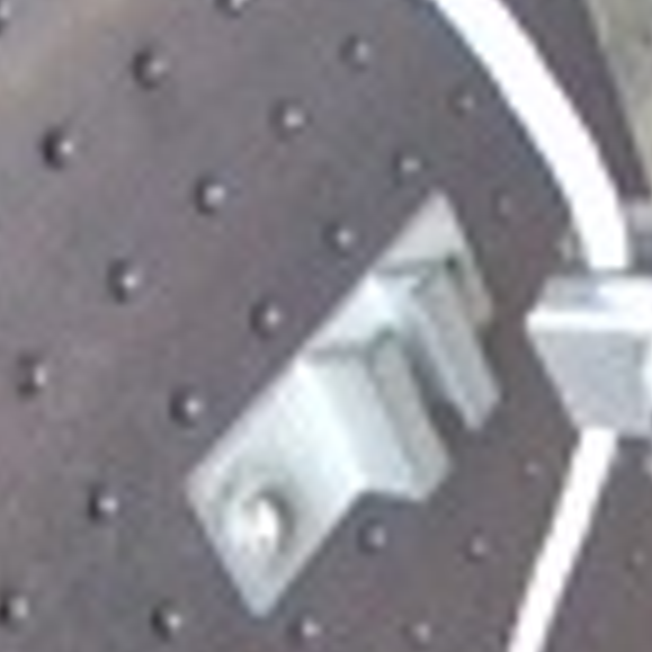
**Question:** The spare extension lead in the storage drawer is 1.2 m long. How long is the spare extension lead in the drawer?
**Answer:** The spare extension lead is 1.2 m long.

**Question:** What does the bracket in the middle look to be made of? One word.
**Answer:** Metal

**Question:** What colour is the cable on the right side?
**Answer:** The cable is white.

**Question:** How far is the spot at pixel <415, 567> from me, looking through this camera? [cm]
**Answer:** 23.6 cm

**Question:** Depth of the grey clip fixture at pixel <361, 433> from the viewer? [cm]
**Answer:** 21.1 cm

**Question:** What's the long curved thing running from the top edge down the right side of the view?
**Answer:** A cable or cord

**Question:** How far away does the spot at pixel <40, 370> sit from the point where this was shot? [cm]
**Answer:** 18.5 cm

